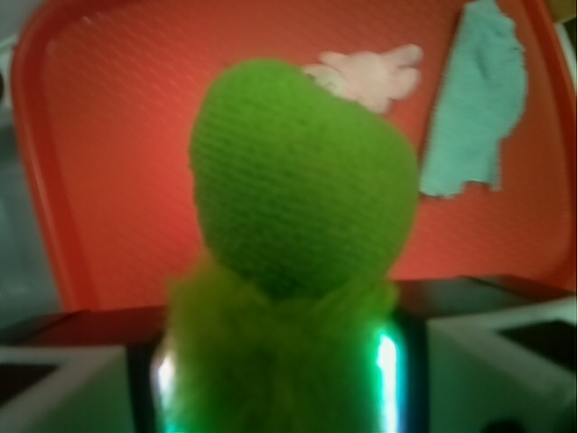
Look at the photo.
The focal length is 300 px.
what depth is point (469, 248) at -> 211 millimeters
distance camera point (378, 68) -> 166 millimeters
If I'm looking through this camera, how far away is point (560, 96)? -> 205 millimeters
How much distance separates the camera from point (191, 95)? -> 190 millimeters
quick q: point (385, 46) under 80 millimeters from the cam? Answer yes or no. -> No
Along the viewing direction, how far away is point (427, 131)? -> 201 millimeters
